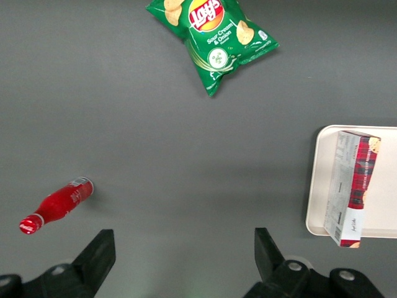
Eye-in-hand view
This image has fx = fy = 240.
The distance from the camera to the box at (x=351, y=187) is 0.474 metres.
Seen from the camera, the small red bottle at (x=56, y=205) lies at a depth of 0.436 metres.
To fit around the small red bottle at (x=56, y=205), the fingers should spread 0.050 metres.
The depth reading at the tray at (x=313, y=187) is 0.556 metres.
